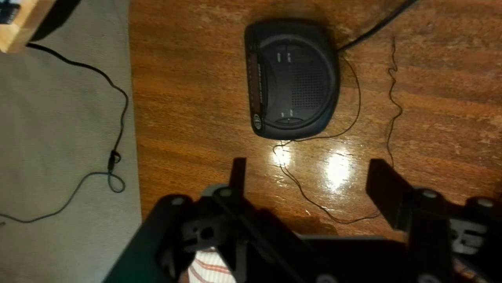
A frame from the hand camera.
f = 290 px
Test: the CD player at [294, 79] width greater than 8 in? Nope
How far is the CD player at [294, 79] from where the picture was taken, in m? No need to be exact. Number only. 0.31
